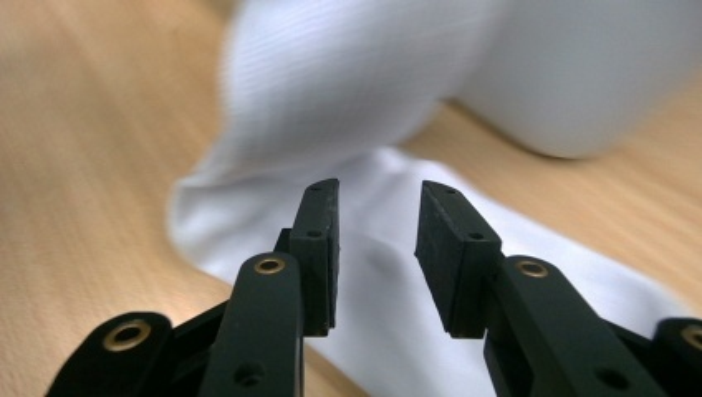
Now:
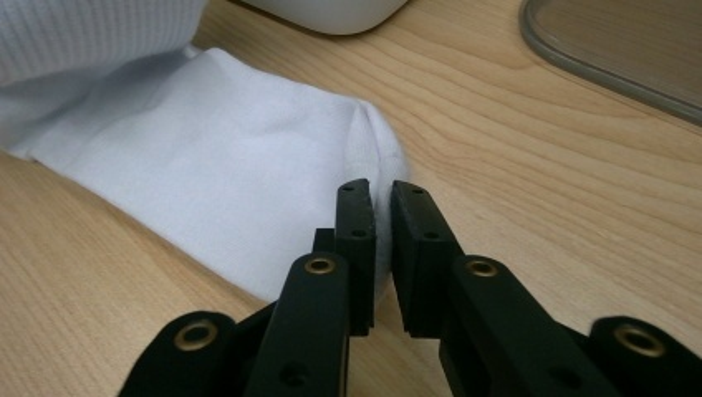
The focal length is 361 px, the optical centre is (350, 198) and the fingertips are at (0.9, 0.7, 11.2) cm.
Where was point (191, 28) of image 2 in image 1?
[404, 127]
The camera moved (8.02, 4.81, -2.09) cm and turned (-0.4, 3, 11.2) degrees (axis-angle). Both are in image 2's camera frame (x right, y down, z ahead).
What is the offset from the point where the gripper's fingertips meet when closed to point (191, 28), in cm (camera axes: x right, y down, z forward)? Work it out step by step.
Match in image 1: (404, 127)
Lens distortion: small
Without the rotation = (404, 127) rotated by (0.4, -3, -11.2) degrees = (370, 118)
Shift in x = 370 - 191 = 179 px
Pixels from centre = 370 - 350 = 20 px
Depth = (focal length * move right - pixels from centre * move ahead) / shift = (361 * 8.02 - 20 * (-2.09)) / 179 = (2895.22 - (-41.8)) / 179 = 2937.02 / 179 = 16.4 cm
Right of the camera = (x - centre x) * depth / focal length = (191 - 350) * 16.4 / 361 = -7.2 cm
Down from the camera = (y - centre y) * depth / focal length = (28 - 198) * 16.4 / 361 = -7.7 cm
From the fingertips = (right, down, depth) - fingertips = (-7.2, -7.7, 16.4) - (0.9, 0.7, 11.2) = (-8.1, -8.4, 5.2) cm
If I closed now, would that point be between the fingertips? no
